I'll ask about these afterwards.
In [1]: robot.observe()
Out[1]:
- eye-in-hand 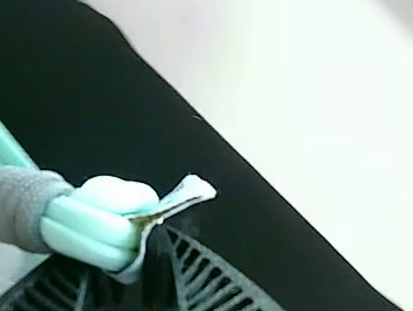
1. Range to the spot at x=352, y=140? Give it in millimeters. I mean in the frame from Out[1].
Maybe 460 mm.
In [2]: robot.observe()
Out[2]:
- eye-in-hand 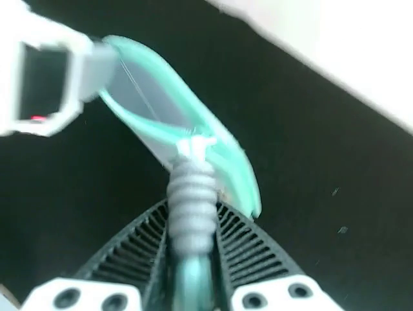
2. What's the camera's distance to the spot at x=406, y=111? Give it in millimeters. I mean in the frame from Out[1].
It's about 421 mm away.
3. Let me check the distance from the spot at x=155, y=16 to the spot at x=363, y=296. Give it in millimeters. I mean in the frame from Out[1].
Roughly 330 mm in a straight line.
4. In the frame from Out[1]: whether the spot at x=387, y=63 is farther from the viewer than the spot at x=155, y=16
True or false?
False.
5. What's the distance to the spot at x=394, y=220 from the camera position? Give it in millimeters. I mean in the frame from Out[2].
Depth: 395 mm.
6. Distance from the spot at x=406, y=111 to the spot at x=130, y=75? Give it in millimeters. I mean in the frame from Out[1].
Looks like 249 mm.
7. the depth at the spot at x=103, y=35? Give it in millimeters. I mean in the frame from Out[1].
About 517 mm.
